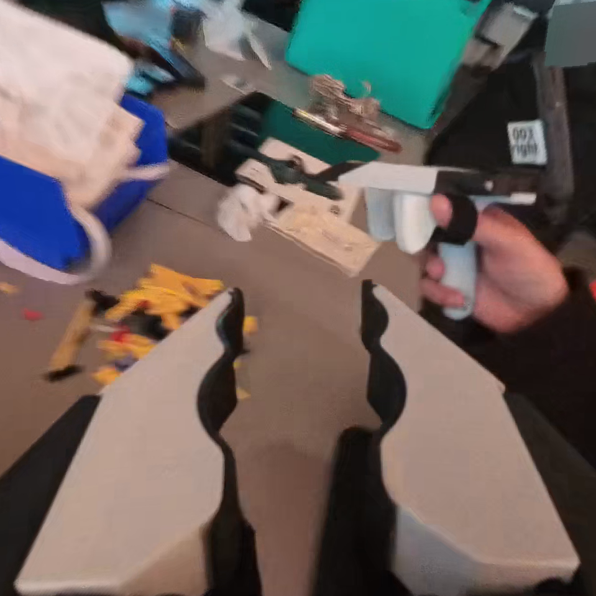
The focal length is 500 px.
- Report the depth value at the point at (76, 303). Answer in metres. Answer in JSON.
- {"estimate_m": 0.461}
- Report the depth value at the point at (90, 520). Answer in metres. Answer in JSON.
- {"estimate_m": 0.068}
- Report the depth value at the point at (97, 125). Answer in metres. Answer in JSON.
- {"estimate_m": 0.506}
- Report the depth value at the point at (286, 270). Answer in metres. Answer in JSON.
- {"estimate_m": 0.615}
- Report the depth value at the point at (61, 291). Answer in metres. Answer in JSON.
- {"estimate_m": 0.465}
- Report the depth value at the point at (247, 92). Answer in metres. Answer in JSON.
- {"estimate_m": 1.054}
